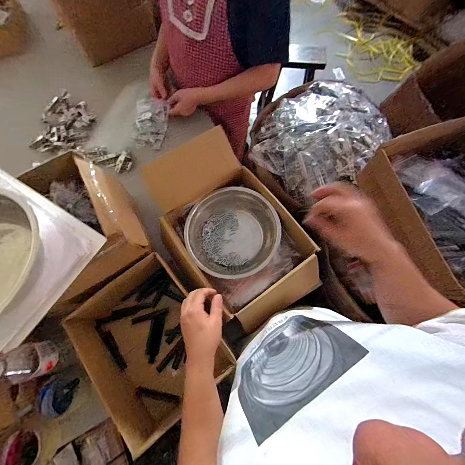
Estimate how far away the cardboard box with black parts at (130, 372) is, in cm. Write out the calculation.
Edge pixels: (105, 287), (179, 421)
True size ~ 36.9 cm
Size in pixels = sqrt((179 - 105)**2 + (421 - 287)**2) = 153 px
Focal length ~ 220 px
Depth = focal length * true size / size in pixels = 220 * 36.9 / 153 = 53.1 cm
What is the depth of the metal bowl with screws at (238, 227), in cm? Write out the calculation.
Edge pixels: (183, 232), (281, 232)
True size ~ 27.1 cm
Size in pixels = 281 - 183 = 98 px
Depth = focal length * true size / size in pixels = 220 * 27.1 / 98 = 60.8 cm
